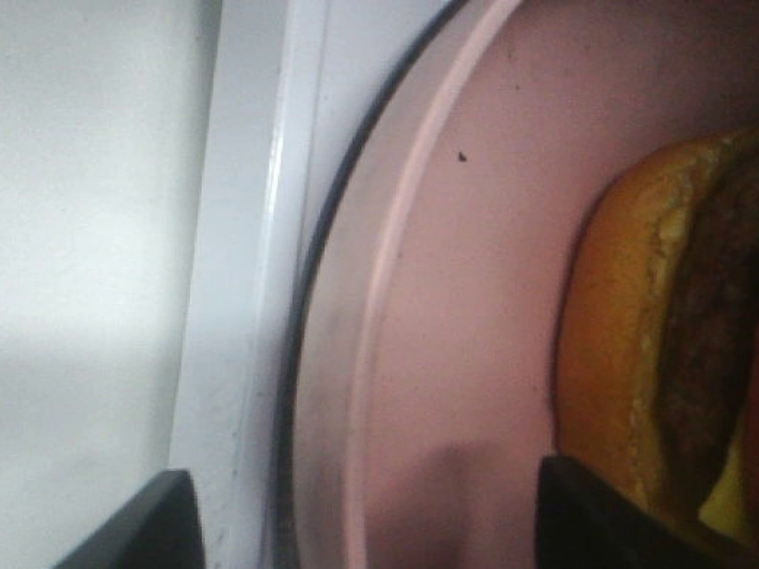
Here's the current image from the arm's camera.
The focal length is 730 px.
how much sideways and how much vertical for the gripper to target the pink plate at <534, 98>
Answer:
4 cm right, 6 cm up
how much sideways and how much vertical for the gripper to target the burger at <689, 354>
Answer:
7 cm right, 2 cm up
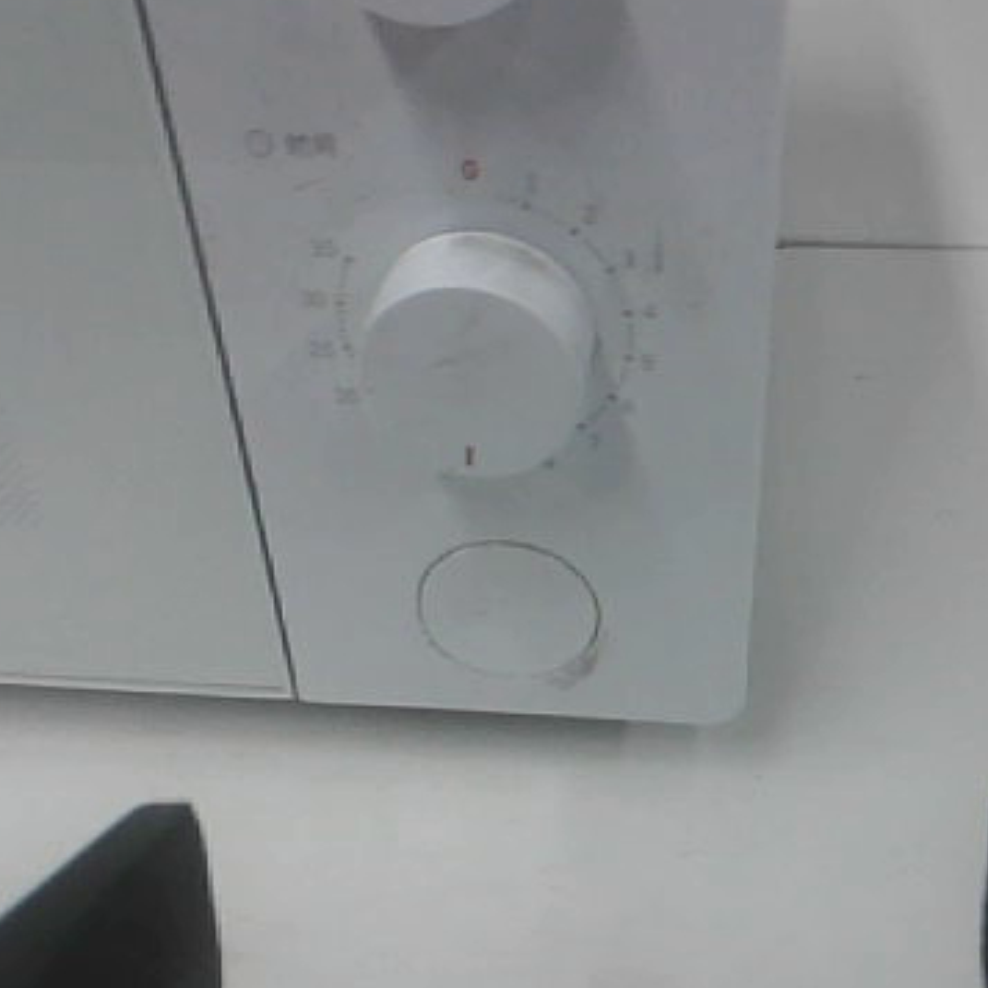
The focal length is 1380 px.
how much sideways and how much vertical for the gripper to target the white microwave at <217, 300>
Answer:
6 cm left, 2 cm up
